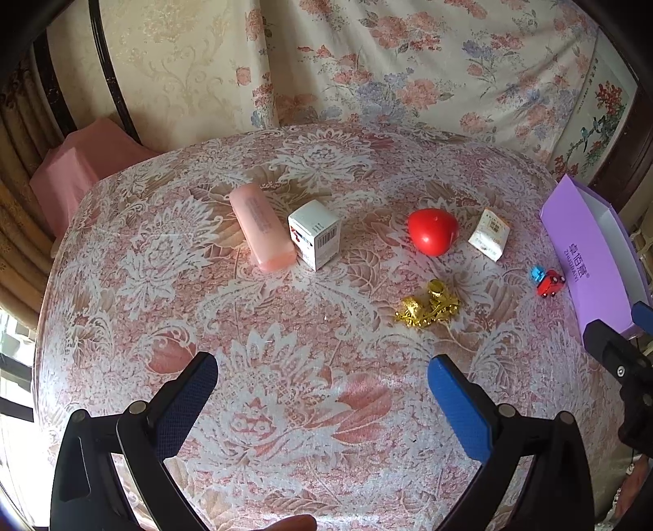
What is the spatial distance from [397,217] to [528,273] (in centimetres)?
22.9

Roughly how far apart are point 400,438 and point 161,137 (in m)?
1.067

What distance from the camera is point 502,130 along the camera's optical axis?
610mm

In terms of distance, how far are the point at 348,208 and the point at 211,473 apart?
37.2 centimetres

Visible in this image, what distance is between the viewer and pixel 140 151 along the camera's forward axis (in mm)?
640

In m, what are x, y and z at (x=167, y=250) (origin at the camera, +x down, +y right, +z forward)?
(-0.047, -0.227, 0.316)

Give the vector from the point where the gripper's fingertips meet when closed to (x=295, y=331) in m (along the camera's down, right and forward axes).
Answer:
(0.018, -0.029, 0.132)

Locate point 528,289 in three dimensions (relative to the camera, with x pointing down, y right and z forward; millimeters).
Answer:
(11, 303, 278)

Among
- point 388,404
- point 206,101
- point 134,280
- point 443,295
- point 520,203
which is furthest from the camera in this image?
point 206,101

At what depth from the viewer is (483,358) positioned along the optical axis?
237 millimetres

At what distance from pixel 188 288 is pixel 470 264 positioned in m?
0.373

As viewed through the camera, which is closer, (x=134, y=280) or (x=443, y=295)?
(x=443, y=295)

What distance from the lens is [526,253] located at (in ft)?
1.012

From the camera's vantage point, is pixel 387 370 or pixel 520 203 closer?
pixel 387 370

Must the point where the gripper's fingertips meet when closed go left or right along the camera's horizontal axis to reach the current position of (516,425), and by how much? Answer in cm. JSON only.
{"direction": "right", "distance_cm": 6.0}

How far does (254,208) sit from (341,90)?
1.734ft

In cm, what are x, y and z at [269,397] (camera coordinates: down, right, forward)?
(11.5, -5.3, 22.9)

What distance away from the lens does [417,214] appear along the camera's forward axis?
0.285 m

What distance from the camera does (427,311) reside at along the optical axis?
265 mm

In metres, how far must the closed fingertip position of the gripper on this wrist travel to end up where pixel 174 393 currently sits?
0.079

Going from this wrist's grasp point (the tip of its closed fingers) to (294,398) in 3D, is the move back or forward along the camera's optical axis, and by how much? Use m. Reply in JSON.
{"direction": "forward", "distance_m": 0.099}

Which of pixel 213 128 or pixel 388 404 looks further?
pixel 213 128

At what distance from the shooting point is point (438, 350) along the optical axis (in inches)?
9.62

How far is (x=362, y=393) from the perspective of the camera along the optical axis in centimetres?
22.8

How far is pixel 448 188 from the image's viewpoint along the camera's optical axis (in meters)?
0.370

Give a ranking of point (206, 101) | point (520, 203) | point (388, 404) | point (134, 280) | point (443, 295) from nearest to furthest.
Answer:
1. point (388, 404)
2. point (443, 295)
3. point (134, 280)
4. point (520, 203)
5. point (206, 101)

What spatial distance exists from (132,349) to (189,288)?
11.6 centimetres
